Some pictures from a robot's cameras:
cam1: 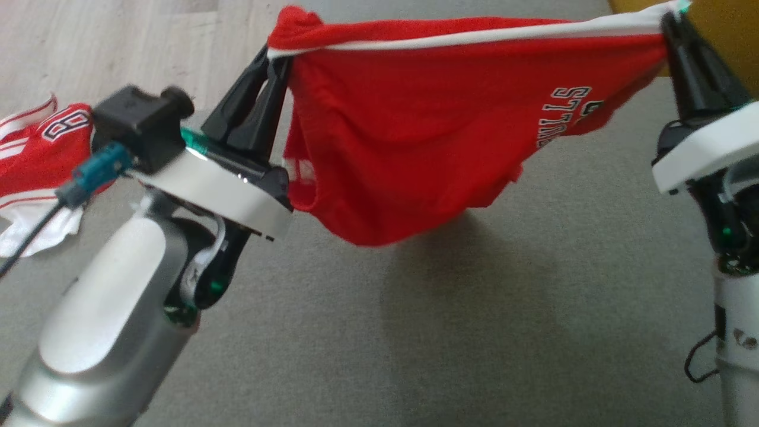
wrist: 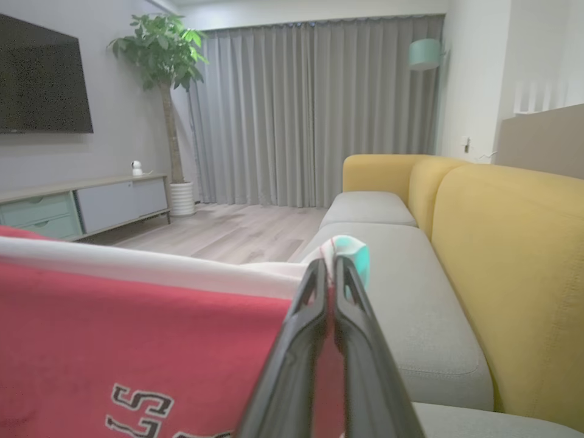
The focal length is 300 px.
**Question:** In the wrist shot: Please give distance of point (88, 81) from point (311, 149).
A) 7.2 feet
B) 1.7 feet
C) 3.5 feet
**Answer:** A

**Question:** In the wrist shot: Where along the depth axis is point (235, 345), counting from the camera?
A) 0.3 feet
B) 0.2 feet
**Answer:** A

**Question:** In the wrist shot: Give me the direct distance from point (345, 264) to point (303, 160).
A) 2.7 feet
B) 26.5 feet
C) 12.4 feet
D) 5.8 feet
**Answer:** C

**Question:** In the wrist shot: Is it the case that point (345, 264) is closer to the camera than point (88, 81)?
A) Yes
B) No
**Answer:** A

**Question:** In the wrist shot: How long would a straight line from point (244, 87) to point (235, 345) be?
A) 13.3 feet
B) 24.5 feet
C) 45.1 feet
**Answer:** A

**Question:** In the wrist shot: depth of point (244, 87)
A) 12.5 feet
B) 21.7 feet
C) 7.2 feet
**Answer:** A

